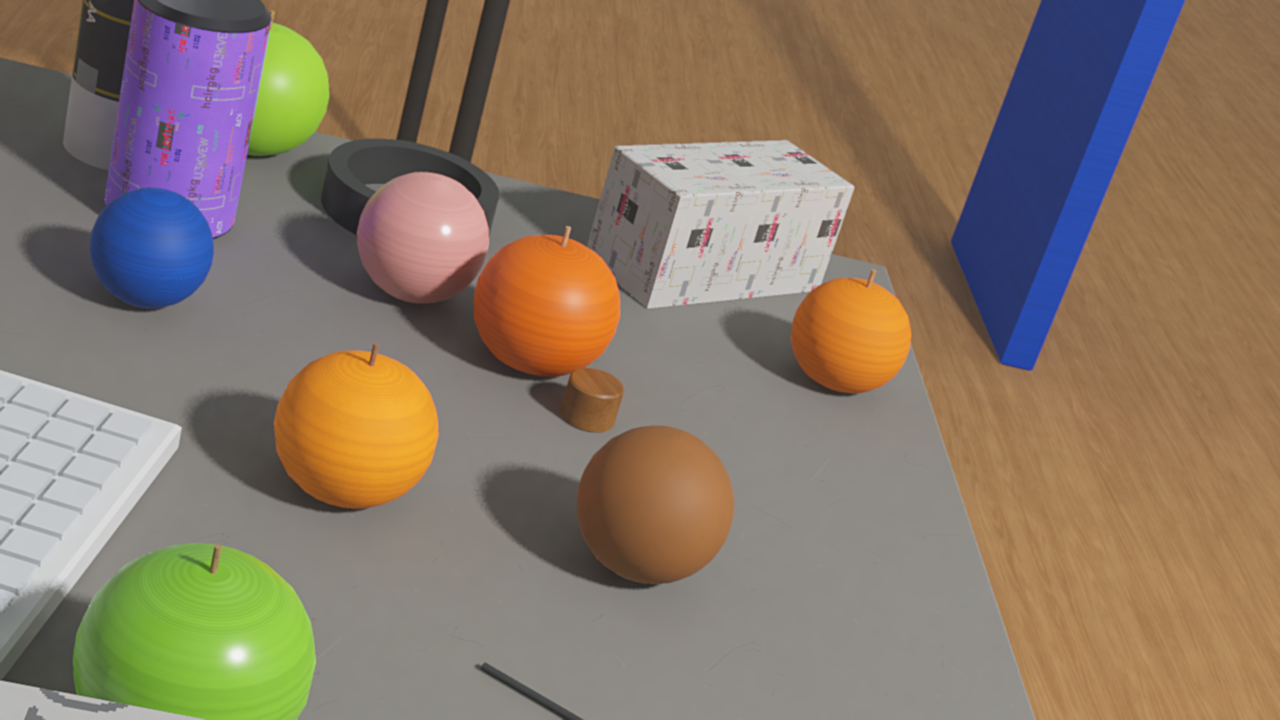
Q: Next: depth of the spot at pixel (818, 279) minus depth of the spot at pixel (197, 664).
A: Around 0.528 m
Q: Estimate how far from the lens the ball near (151, 247) is.
A: Around 0.868 m
Q: How far does the camera sit from the can near (189, 101)?
A: Around 0.927 m
Q: What's the depth to the cylinder near (592, 400)?
A: Around 0.903 m
Q: Range to the spot at pixel (838, 694)?
A: Around 0.778 m
Q: Tell me the distance from the camera to the spot at pixel (1229, 488).
A: Around 2.507 m
Q: What's the distance between the can near (189, 101) and the cylinder near (592, 400)?
A: Around 0.245 m
